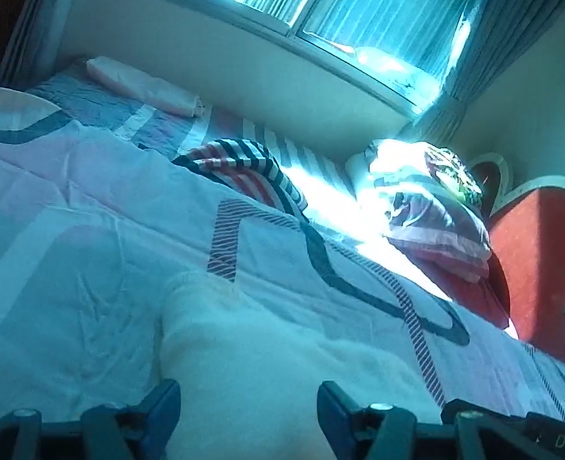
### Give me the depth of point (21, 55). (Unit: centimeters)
146.1 centimeters

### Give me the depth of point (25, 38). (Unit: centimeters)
143.3 centimeters

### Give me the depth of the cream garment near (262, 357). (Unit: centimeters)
21.6 centimeters

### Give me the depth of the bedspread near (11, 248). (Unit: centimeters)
23.5 centimeters

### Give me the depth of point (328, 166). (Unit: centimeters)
190.1 centimeters

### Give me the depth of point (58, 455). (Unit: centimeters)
7.7 centimeters

